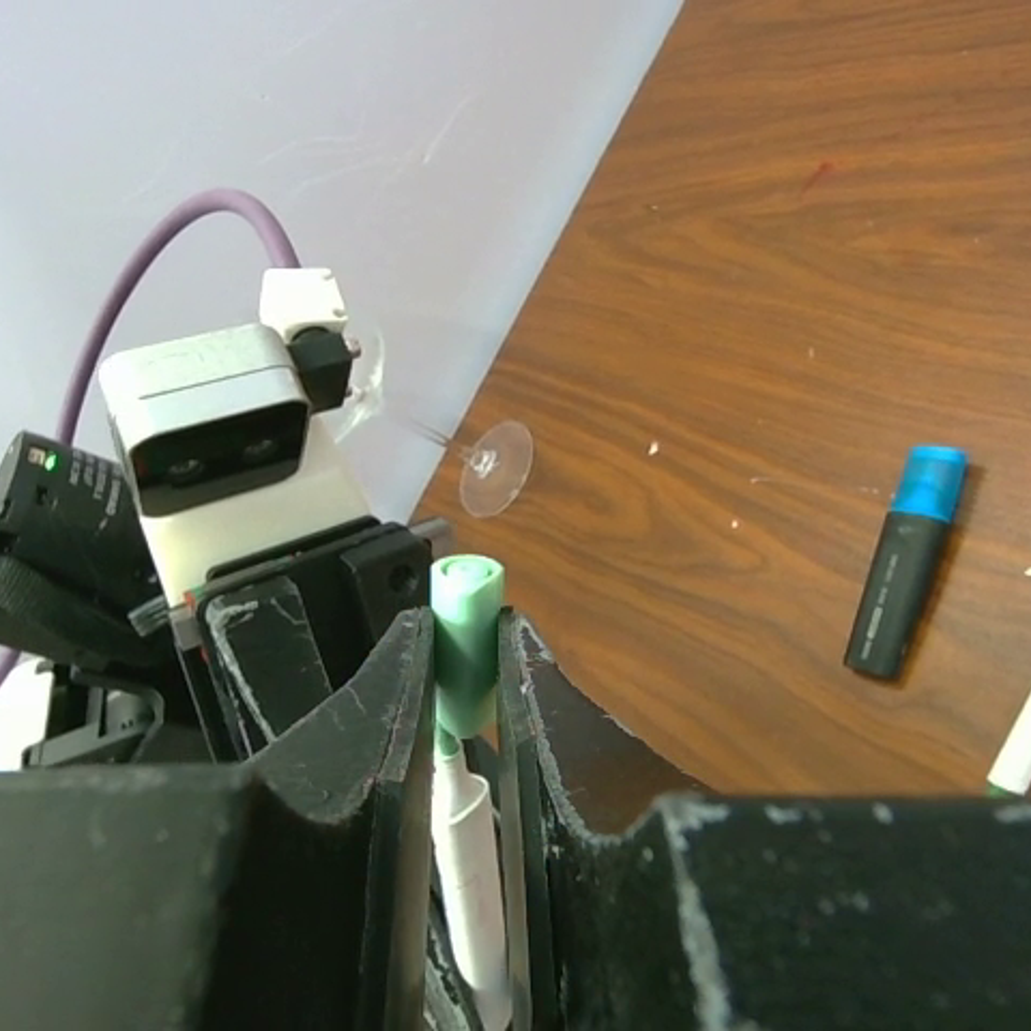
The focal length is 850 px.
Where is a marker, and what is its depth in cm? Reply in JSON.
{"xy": [913, 538], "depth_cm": 36.4}
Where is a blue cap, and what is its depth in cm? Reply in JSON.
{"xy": [933, 477], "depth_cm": 36.6}
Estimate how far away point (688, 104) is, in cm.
62.8
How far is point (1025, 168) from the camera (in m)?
0.403
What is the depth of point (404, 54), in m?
0.627
